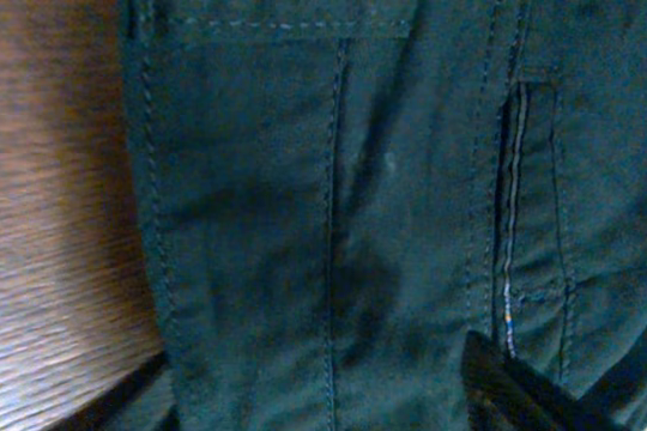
Need to align with the dark garment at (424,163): what's my horizontal and vertical correction? (Unit: meters) Roughly is fine. Move 0.03 m right and 0.04 m up to align with the dark garment.
